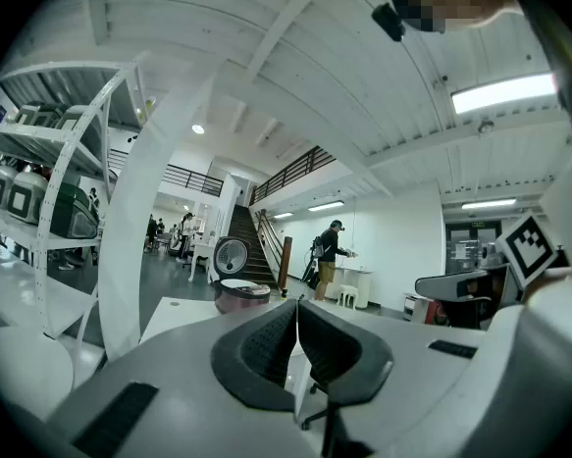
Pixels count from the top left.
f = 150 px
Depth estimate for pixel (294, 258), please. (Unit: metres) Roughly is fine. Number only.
5.0
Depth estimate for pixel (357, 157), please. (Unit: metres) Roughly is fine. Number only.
1.9
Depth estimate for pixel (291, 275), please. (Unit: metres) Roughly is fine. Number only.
4.9
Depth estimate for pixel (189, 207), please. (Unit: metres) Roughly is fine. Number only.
5.4
